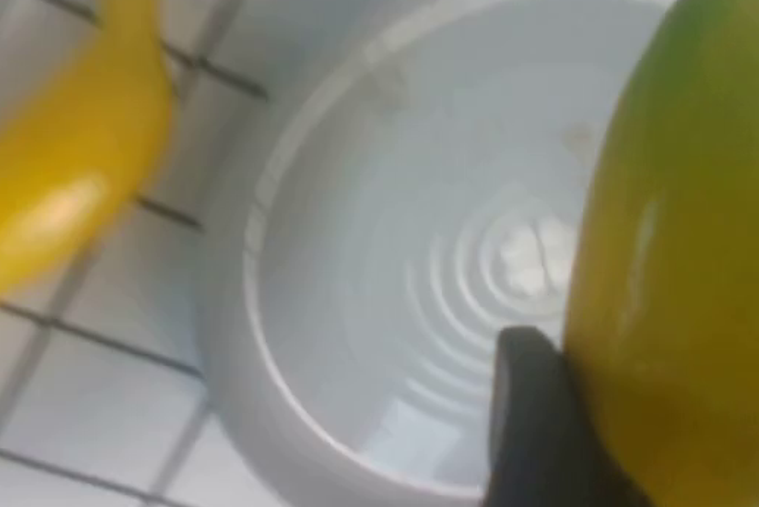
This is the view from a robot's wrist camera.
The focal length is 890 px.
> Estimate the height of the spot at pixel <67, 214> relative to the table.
1.4 inches.
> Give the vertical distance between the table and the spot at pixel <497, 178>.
0.0 inches.
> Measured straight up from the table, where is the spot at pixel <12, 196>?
1.5 inches.
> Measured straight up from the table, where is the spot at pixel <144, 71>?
1.0 inches.
